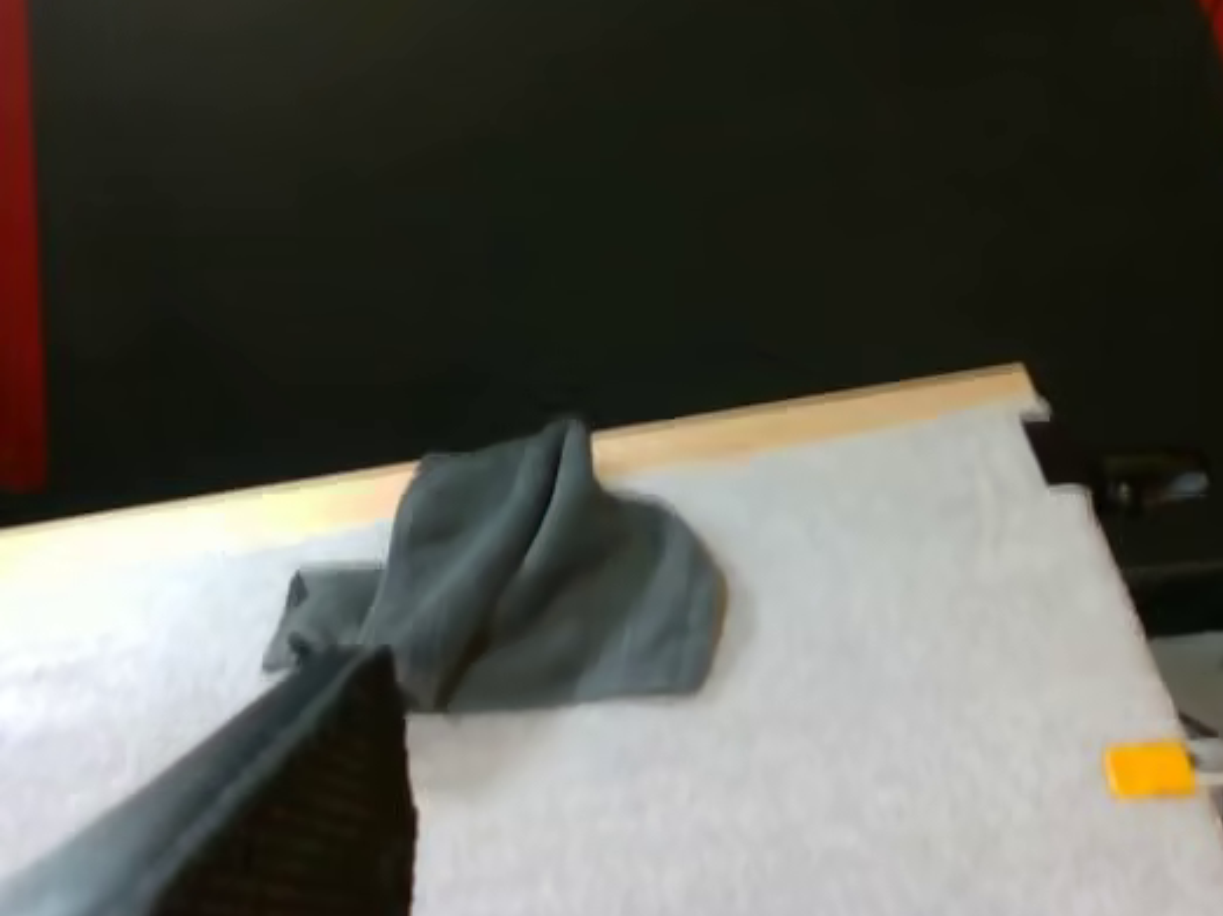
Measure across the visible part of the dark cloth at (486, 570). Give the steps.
True size ≈ 22.1 cm
Edge pixels: (288, 590), (703, 549)
Size in the image = √((703 - 288)² + (590 - 549)²) = 417 px
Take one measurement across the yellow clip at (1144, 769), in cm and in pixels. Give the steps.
True size ≈ 3.4 cm
Edge pixels: (1106, 772), (1193, 767)
Size in the image = √((1193 - 1106)² + (772 - 767)²) = 87 px
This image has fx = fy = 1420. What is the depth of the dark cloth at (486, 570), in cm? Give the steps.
Distance = focal length × true size / size in the image = 1420 × 22.1 / 417 = 75.3 cm
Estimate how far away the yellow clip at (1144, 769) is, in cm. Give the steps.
Distance = focal length × true size / size in the image = 1420 × 3.4 / 87 = 55.5 cm
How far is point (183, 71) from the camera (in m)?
1.301
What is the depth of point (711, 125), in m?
1.320
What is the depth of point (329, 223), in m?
1.363
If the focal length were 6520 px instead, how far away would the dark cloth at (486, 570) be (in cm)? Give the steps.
Distance = focal length × true size / size in the image = 6520 × 22.1 / 417 = 345.5 cm
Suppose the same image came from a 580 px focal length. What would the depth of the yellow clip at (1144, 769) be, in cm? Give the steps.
Distance = focal length × true size / size in the image = 580 × 3.4 / 87 = 22.7 cm
